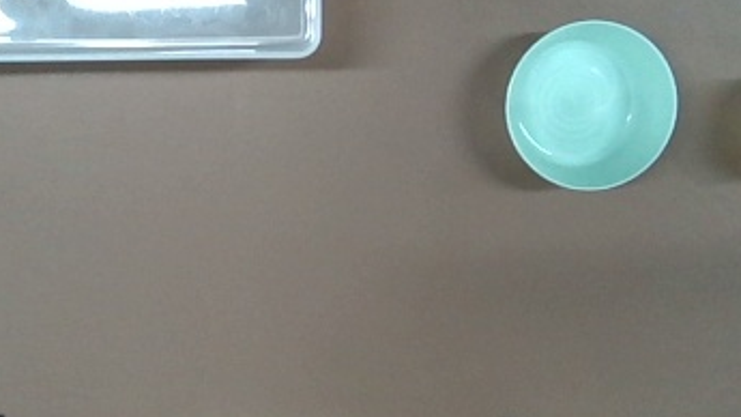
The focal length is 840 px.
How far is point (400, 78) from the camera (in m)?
0.63
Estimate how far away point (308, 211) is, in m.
0.64
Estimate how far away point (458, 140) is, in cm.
63.3
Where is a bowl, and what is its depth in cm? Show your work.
Position in the image: (591, 91)
Edges: (531, 166), (652, 44)
Apparent size = sqrt((652 - 531)**2 + (166 - 44)**2) = 172 px
Actual size ~ 12.2 cm
Distance = focal length * actual size / apparent size = 840 * 12.2 / 172 = 59.6 cm
